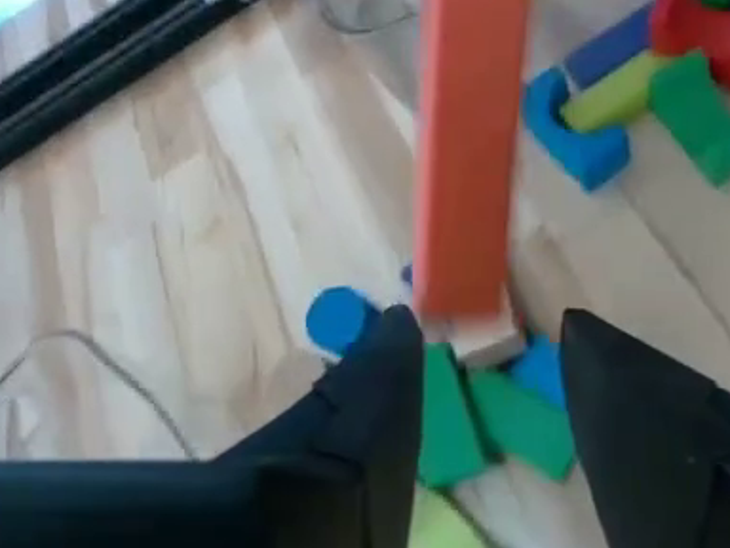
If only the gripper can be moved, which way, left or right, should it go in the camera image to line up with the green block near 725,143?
Right
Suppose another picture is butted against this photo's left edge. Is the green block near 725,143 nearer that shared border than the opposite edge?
No
